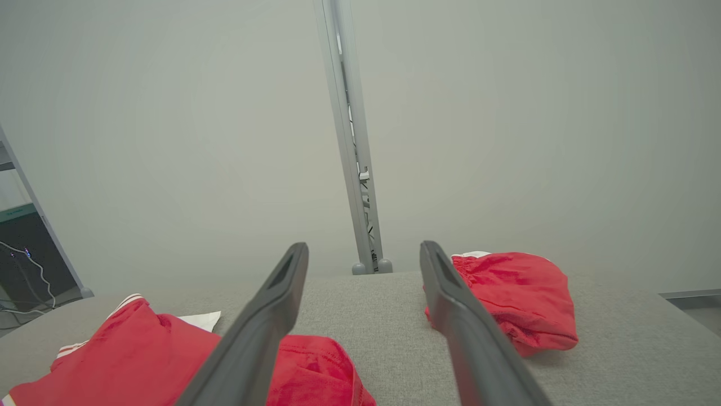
pixel (545, 345) range from camera: 24.1cm
pixel (416, 219) depth value: 73.1cm
front-most of pixel (610, 210), pixel (133, 223): pixel (610, 210)
pixel (610, 210) / pixel (73, 274) distance: 159.9cm
z offset pixel (99, 190) from pixel (451, 14): 21.1cm
